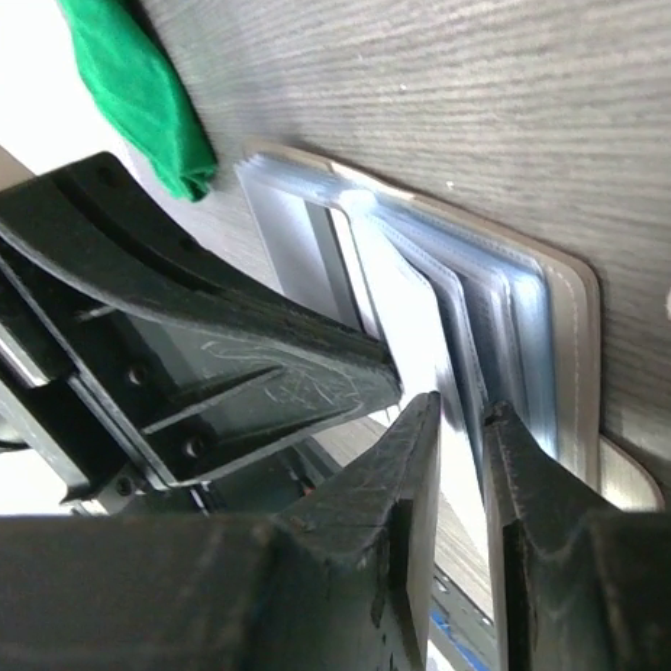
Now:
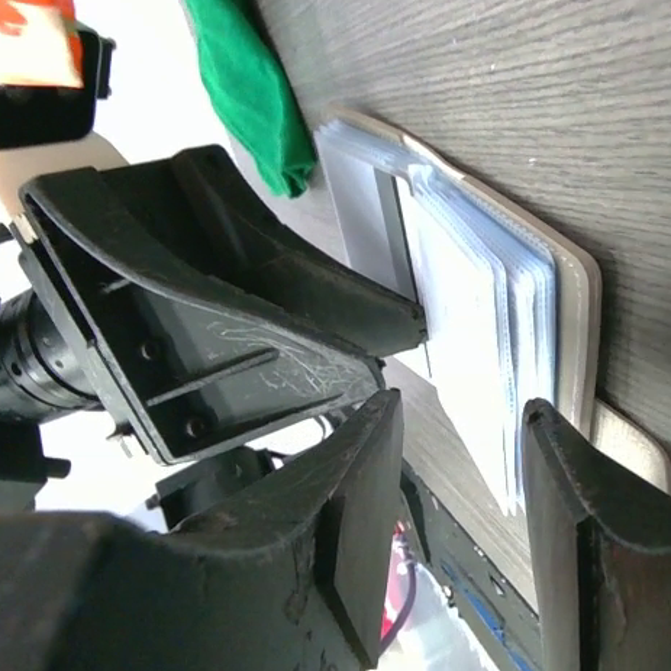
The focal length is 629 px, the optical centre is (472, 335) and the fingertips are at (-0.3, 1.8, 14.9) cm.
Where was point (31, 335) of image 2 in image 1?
out of view
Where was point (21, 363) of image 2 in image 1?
out of view
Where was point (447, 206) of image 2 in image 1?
[393, 230]
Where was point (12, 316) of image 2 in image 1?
out of view
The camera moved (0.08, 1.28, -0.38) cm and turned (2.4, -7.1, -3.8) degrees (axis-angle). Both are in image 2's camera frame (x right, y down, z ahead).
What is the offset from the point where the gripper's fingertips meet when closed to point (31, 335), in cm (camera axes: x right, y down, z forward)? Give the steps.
In image 1: out of view, so can't triangulate
Depth ~ 23.5 cm
Right of the camera ~ -16.7 cm
Down from the camera ~ 0.0 cm
From the fingertips = (right, down, depth) - fingertips = (-16.7, 0.0, 23.5) - (-0.3, 1.8, 14.9) = (-16.4, -1.8, 8.6) cm
Would closing now pinch that exact spot? no
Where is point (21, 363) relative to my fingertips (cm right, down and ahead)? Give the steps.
In image 1: out of view, so can't triangulate
Depth ~ 24.1 cm
Right of the camera ~ -17.5 cm
Down from the camera ~ 1.1 cm
From the fingertips = (right, down, depth) - fingertips = (-17.5, 1.1, 24.1) - (-0.3, 1.8, 14.9) = (-17.2, -0.7, 9.2) cm
Would closing now pinch that exact spot? no
